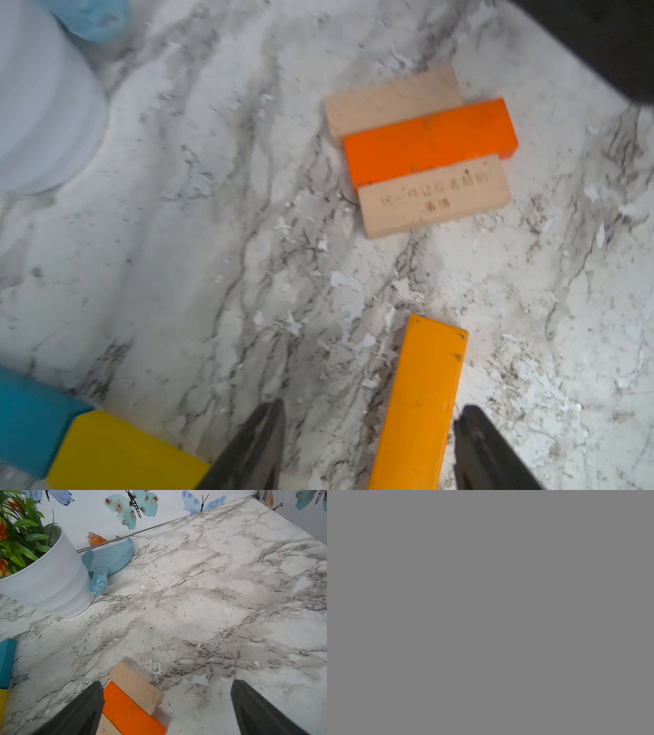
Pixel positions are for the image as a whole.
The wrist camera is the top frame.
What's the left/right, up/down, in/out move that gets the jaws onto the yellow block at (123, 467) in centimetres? left 10.7, down 7.1, forward 2.8
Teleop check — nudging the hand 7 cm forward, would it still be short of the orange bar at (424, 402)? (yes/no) No
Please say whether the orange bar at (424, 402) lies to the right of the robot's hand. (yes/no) Yes
